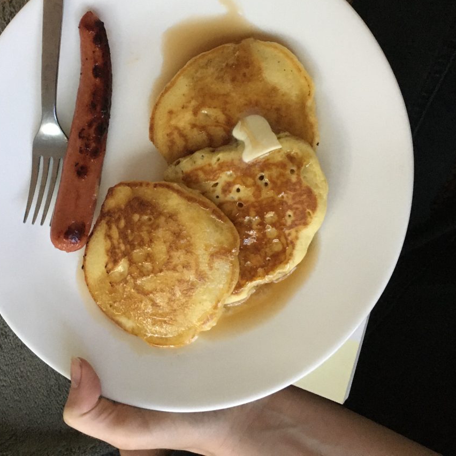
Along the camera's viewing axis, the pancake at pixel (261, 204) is 40.4 centimetres out.
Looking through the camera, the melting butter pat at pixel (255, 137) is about 38.5 centimetres away.
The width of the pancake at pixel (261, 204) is 7.9 centimetres.
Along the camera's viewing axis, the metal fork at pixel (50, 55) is 41.4 centimetres out.
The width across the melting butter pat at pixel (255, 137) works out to 2.3 centimetres.
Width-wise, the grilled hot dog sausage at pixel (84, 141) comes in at 2.1 centimetres.
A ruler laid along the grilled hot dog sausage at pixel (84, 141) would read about 13.8 centimetres.
